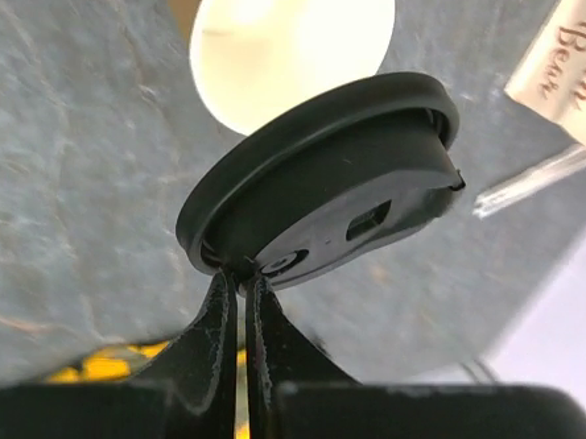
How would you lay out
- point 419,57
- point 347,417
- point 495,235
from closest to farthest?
point 347,417 < point 419,57 < point 495,235

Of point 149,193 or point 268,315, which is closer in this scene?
point 268,315

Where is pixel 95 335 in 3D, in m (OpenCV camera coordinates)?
(-0.159, 0.094, 0.406)

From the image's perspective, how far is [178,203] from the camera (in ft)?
1.157

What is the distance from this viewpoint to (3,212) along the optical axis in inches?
11.67

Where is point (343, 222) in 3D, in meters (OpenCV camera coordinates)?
(0.014, 0.001, 0.142)

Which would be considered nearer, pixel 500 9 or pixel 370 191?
pixel 370 191

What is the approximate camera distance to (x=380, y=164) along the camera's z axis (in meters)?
0.125

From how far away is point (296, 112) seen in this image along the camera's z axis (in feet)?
0.392

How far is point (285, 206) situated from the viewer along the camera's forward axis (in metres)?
0.124

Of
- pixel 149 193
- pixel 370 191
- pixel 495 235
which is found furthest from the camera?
pixel 495 235

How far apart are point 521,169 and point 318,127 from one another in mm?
457

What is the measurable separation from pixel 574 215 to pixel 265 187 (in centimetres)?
61.8

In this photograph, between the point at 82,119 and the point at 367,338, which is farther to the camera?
the point at 367,338

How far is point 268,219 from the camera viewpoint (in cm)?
12.6

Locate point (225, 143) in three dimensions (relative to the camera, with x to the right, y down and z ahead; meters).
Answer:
(-0.045, -0.050, 0.337)

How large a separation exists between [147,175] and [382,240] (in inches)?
7.77

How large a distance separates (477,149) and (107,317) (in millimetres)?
343

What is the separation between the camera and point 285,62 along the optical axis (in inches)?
9.81

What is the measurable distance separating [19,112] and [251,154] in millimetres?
201

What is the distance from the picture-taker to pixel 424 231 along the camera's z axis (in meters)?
0.518

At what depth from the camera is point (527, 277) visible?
70.5cm

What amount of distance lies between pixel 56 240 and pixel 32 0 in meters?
0.156
